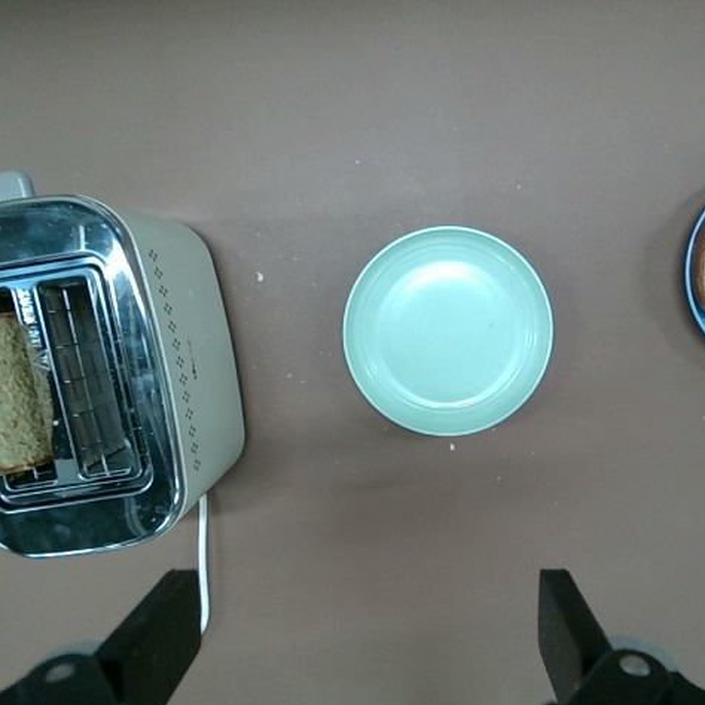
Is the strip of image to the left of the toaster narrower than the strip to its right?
Yes.
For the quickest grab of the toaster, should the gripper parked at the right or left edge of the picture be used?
Left.
